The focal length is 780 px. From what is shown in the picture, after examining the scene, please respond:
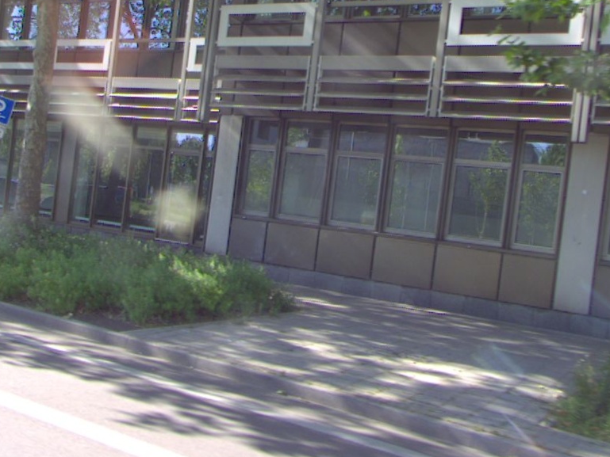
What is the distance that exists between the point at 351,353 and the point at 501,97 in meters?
7.02

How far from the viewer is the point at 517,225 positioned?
1433 centimetres

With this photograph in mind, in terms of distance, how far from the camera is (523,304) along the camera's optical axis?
14122 mm

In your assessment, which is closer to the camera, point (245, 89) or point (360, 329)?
point (360, 329)

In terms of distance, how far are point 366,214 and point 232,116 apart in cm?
378

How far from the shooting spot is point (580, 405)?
25.0 feet

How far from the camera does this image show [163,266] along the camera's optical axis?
10666mm

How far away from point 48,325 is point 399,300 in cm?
773

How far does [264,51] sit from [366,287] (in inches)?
213

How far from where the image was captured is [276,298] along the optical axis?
12.2 metres

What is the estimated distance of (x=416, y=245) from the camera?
15.0m

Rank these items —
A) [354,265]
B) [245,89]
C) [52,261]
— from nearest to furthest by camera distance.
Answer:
[52,261] < [354,265] < [245,89]

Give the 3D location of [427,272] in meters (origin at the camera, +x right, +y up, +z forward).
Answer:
(2.32, -0.81, 14.96)

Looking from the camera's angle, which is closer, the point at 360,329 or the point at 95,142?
the point at 360,329

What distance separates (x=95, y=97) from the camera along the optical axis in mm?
22402

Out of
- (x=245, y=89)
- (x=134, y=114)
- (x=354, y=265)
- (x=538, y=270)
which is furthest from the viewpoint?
(x=134, y=114)

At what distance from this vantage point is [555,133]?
14106 millimetres

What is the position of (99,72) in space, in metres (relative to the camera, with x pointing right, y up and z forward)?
(-6.01, 4.37, 22.52)

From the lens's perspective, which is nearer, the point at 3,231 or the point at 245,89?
the point at 3,231

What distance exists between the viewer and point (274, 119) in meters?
16.9

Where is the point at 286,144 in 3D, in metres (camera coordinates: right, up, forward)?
(-0.44, 1.95, 18.90)

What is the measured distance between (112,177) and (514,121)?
2545 cm

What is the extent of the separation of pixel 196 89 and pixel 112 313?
10.5 m
